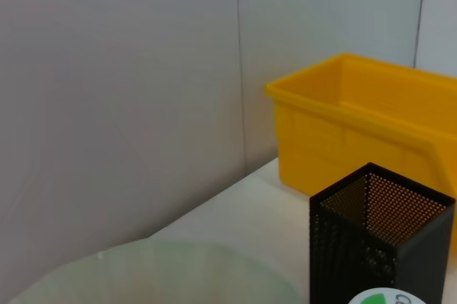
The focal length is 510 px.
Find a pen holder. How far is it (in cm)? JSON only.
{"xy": [382, 246], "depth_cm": 31.1}
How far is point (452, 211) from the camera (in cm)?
34.1
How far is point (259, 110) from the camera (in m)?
0.594
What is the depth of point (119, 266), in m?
0.391
